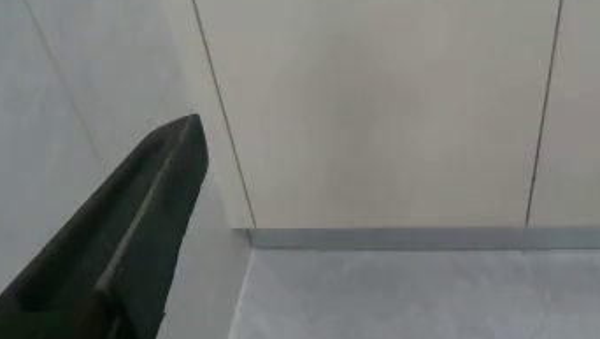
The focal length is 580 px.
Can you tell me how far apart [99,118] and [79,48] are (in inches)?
2.75

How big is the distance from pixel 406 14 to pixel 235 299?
513mm

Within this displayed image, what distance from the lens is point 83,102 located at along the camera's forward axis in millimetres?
573

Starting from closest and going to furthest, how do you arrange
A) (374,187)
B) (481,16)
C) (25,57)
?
(25,57)
(481,16)
(374,187)

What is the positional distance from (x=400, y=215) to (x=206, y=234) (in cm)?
27.3

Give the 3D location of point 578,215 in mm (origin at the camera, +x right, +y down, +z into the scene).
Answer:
(399, 66, 775)

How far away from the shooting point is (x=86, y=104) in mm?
578

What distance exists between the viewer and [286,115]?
72.8cm

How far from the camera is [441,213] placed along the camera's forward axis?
0.807 meters

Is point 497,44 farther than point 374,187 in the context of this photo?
No

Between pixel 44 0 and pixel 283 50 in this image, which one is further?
pixel 283 50

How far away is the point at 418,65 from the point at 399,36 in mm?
45

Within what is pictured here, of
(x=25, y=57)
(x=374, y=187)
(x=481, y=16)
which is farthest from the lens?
(x=374, y=187)

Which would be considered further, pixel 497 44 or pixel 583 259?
pixel 583 259

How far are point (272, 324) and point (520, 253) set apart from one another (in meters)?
0.411

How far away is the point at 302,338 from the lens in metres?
0.850

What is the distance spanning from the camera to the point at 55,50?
539 mm

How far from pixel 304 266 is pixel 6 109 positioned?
55.5cm

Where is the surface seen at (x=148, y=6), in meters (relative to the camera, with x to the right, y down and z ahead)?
(-0.164, -0.180, 0.651)

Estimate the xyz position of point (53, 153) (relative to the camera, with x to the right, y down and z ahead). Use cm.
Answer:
(-21.5, -1.5, 53.9)

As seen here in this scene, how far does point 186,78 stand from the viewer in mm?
721

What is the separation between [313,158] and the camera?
0.771m

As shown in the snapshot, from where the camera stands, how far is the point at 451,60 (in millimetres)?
641
